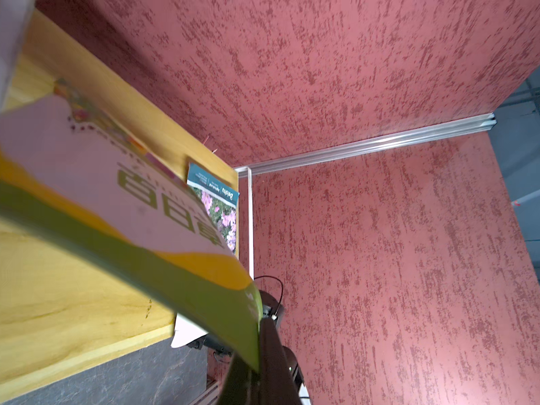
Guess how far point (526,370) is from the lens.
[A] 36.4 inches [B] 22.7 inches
B
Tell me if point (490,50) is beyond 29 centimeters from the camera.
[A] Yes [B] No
A
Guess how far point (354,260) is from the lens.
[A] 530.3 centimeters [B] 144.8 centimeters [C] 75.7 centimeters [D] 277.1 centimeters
C
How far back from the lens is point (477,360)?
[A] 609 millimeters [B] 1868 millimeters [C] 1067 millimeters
A
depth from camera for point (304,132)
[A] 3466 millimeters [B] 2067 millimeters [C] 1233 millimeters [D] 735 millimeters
D
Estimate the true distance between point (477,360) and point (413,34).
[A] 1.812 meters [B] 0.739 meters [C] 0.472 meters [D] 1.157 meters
B
